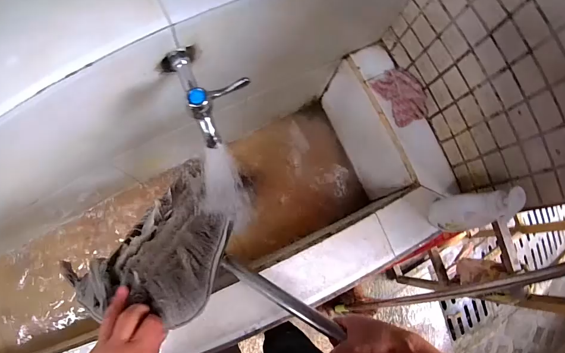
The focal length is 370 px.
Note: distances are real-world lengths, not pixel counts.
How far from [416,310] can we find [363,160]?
89.6 cm

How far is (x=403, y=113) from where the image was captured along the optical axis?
641mm

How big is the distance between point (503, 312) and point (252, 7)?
180.2 centimetres

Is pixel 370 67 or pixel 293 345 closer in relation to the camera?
pixel 370 67

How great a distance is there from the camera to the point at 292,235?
2.763ft

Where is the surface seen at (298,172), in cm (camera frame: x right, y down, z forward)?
(3.7, -0.9, 85.6)

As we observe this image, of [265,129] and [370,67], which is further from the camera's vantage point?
[265,129]

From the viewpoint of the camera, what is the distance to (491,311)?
4.763 ft

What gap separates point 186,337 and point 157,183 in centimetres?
41.1

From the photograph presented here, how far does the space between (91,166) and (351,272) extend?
0.484 metres

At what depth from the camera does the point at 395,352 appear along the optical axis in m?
0.421

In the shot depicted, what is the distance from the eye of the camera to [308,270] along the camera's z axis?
0.582 meters

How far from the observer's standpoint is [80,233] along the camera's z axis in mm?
755

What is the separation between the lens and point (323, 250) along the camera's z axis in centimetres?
59.3

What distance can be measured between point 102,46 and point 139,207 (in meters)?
0.551

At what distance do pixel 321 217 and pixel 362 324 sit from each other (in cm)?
42.0

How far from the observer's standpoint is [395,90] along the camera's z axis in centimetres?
62.1

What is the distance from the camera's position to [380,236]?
1.983 feet

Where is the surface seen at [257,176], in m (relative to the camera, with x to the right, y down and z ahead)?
(-0.058, 0.001, 0.837)

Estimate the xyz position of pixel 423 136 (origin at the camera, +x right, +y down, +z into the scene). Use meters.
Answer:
(0.265, -0.076, 0.645)
